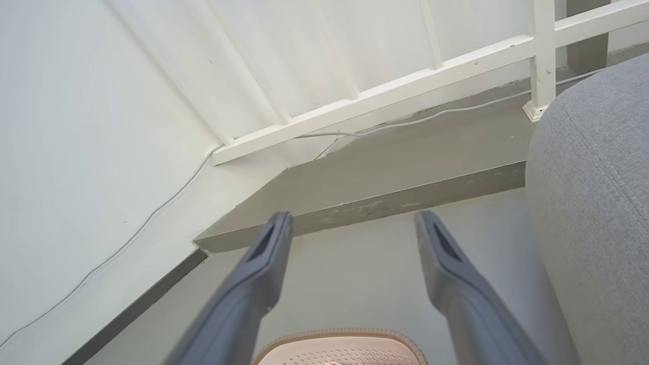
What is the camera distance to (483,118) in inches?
29.42

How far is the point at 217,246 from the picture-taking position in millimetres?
949

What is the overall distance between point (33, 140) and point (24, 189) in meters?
0.114

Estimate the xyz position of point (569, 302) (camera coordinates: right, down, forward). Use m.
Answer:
(0.261, 0.127, 0.299)

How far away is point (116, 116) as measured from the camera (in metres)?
0.758

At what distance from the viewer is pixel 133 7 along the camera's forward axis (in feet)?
2.305

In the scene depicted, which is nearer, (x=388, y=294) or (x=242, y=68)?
(x=388, y=294)

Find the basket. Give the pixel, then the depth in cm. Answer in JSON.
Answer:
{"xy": [330, 354], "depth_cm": 46.5}

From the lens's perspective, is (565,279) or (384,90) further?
(384,90)

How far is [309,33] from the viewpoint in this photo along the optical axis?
869 mm

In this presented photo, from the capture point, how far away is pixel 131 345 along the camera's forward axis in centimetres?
83.0

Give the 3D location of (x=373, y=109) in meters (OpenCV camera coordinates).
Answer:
(0.116, -0.171, 0.719)

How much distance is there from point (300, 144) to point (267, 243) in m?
0.941

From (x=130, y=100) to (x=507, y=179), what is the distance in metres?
0.884

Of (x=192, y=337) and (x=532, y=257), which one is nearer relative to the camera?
(x=192, y=337)

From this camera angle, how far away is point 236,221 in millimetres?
920

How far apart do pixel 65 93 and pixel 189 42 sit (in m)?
0.296

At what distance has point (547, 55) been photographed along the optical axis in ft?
1.908
